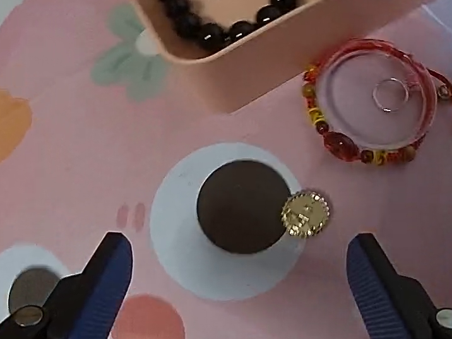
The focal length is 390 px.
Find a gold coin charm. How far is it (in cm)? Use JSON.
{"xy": [305, 210], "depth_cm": 15.8}
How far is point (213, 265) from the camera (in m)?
0.16
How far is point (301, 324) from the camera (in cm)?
14.3
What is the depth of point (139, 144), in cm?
18.4
